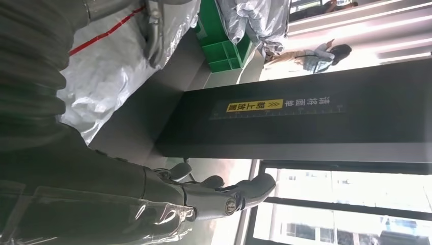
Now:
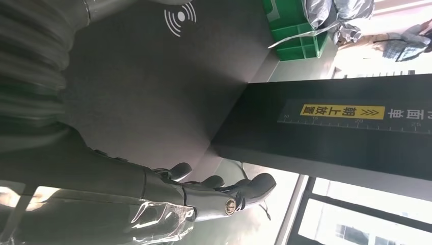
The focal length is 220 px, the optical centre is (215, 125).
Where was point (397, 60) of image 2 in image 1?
[314, 72]
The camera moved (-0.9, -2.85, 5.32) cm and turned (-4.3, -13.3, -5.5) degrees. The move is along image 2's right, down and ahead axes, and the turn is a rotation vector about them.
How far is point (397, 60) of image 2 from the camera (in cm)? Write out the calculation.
In image 1: (314, 72)
Lens distortion: small
Corrected for the turn = (314, 72) rotated by (4.3, 13.3, 5.5) degrees = (394, 59)
Parallax in x = 394 - 397 = -3 px, too small to triangulate
Depth by eye ~ 268.9 cm
